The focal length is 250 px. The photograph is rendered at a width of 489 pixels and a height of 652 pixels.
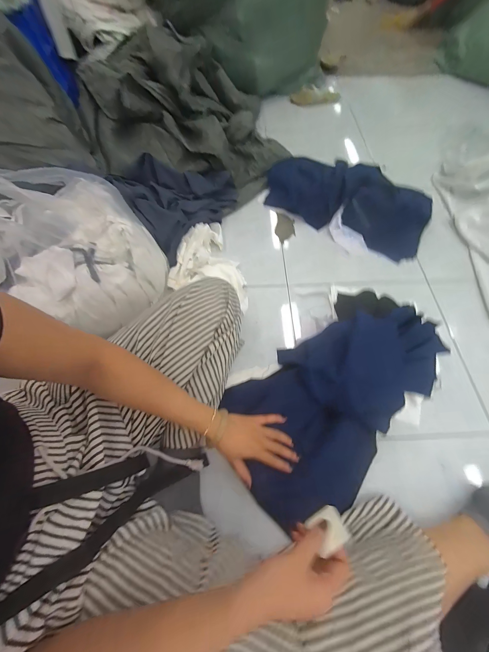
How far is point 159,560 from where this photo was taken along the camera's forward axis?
34.9cm

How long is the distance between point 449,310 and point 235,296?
1.942ft

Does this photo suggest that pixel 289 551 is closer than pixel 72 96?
Yes

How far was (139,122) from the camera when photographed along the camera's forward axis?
0.740 m

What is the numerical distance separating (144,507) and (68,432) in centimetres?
16.8

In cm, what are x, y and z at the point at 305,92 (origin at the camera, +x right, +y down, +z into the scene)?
(27.0, -103.3, 110.6)

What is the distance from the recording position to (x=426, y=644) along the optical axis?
0.994ft

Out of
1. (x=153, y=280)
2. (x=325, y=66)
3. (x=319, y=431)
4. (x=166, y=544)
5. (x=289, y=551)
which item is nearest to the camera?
(x=289, y=551)

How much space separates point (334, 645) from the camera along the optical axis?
295 millimetres

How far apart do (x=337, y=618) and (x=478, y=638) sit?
12.08 inches

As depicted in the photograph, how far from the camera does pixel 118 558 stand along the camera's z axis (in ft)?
1.121

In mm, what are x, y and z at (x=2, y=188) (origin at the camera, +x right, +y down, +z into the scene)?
(-430, -245, 452)

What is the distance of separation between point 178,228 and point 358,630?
2.713 ft

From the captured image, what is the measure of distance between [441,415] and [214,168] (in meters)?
0.944

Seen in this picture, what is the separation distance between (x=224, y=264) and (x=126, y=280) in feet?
0.896

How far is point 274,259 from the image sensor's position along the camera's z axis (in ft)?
2.472

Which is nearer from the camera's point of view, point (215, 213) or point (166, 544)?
point (166, 544)

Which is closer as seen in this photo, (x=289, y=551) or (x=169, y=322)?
(x=289, y=551)

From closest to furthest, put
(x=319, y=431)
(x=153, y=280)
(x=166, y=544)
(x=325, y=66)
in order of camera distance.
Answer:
(x=166, y=544)
(x=319, y=431)
(x=153, y=280)
(x=325, y=66)

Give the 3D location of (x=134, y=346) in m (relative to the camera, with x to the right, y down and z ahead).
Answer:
(-0.196, 0.036, 0.450)

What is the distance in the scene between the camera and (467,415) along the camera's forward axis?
549 mm

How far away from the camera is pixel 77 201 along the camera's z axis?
477 mm

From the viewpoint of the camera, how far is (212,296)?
0.510m
